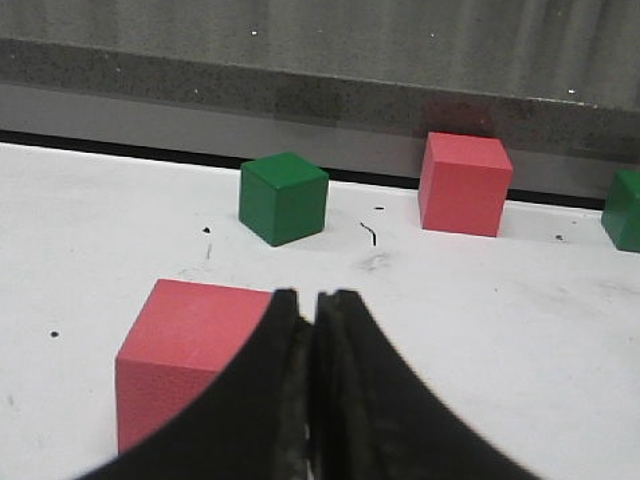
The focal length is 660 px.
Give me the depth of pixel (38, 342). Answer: 37.1 cm
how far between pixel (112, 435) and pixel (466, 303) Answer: 23.4 cm
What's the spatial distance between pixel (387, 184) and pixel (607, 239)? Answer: 18.6 cm
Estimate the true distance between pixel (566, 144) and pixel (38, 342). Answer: 42.6 cm
